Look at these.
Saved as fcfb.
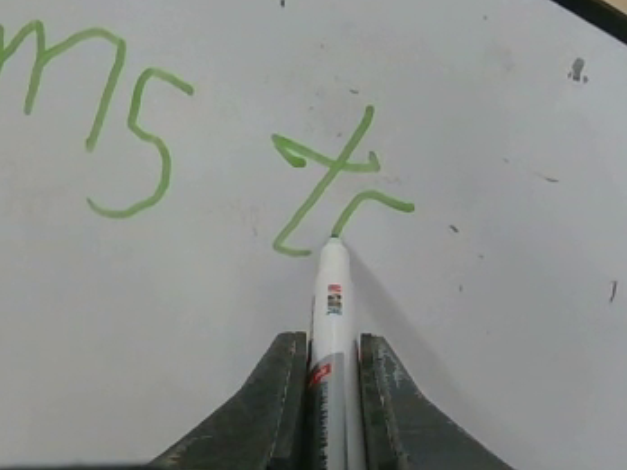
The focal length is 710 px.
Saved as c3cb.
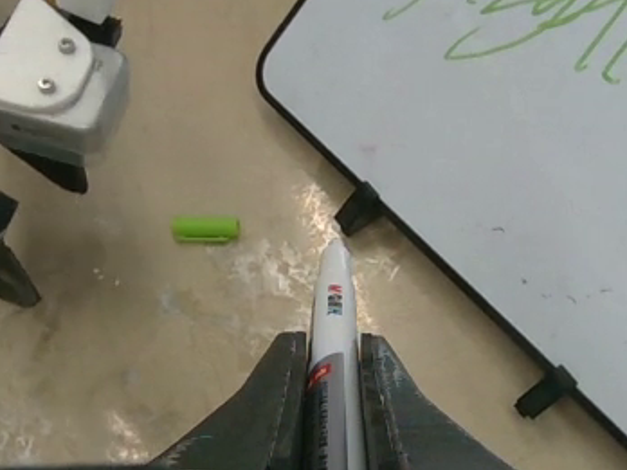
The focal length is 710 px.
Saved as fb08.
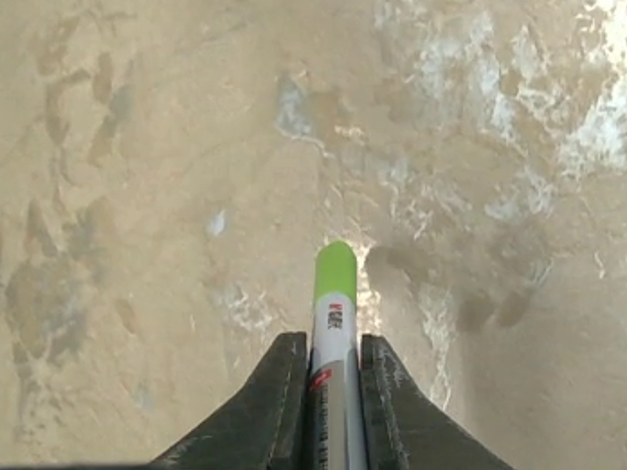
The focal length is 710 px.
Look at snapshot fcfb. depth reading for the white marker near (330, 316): 14.6 cm.
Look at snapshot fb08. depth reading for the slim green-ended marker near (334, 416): 11.0 cm.
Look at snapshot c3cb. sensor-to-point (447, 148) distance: 40.1 cm.
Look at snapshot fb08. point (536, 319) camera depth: 21.4 cm.
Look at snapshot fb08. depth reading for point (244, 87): 25.1 cm.
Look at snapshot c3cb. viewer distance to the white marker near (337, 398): 11.5 cm.
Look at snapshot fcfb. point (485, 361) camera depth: 20.7 cm.
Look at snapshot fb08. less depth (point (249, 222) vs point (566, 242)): Point (566, 242).
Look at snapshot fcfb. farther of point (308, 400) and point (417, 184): Point (417, 184).
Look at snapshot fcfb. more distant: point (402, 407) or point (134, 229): Point (134, 229).
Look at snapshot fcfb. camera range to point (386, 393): 10.6 cm.
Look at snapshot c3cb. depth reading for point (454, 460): 8.1 cm.
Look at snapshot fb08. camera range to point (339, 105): 24.0 cm.
